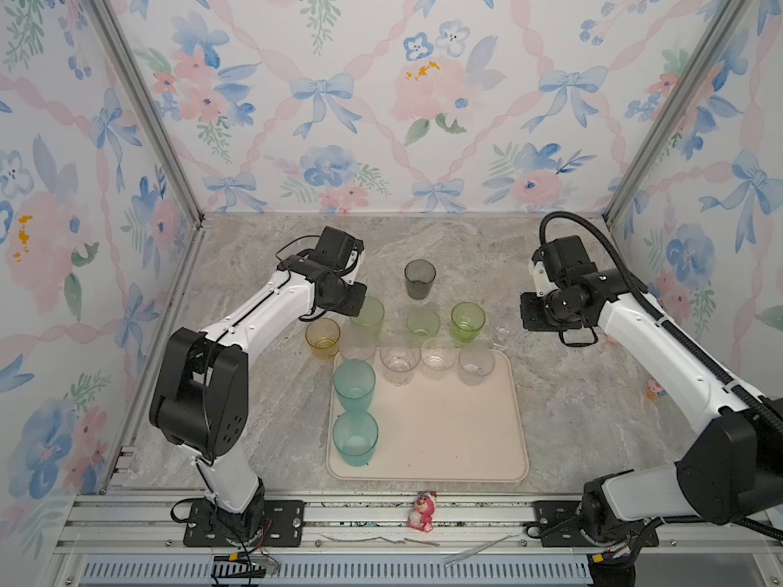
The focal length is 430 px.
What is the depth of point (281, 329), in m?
0.587
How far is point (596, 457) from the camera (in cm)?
83.5
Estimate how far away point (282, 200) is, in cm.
125.3
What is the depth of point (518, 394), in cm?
90.7
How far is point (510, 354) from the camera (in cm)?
97.3
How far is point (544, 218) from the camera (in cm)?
71.6
